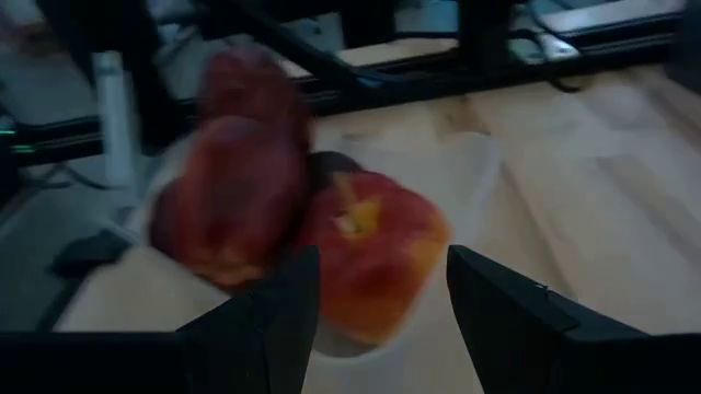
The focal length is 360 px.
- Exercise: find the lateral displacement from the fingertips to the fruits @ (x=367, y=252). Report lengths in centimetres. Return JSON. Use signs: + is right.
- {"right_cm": -0.5}
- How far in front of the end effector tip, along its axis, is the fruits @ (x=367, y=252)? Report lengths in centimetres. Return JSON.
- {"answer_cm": 3.1}
